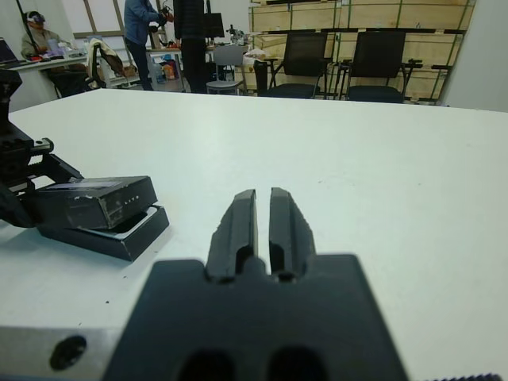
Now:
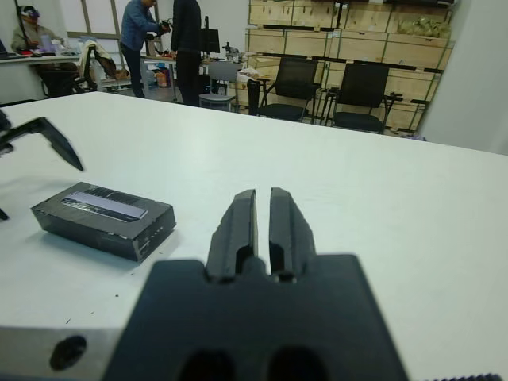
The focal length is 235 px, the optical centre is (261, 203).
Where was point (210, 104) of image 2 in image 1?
[218, 91]
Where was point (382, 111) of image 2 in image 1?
[401, 81]
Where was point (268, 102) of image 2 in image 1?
[277, 83]
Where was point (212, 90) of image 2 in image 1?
[219, 77]
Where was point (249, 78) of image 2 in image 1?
[256, 60]
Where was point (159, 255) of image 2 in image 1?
[156, 255]
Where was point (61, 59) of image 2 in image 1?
[69, 61]
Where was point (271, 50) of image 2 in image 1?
[277, 27]
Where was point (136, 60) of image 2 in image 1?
[141, 54]
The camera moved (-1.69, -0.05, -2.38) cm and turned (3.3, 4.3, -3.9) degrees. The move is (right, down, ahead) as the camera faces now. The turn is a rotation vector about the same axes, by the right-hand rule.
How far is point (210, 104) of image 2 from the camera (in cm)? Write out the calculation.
In image 1: (218, 91)
Lens distortion: small
Without the rotation = (218, 91) rotated by (-3.3, -4.3, 3.9) degrees = (208, 102)
Disparity in x = 208 - 210 = -2 px, too small to triangulate
Estimated depth ≈ 260.2 cm
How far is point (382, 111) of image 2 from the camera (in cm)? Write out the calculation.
In image 1: (401, 81)
Lens distortion: small
Without the rotation = (401, 81) rotated by (-3.3, -4.3, 3.9) degrees = (382, 111)
Disparity in x = 382 - 382 = 0 px, too small to triangulate
Estimated depth ≈ 231.3 cm
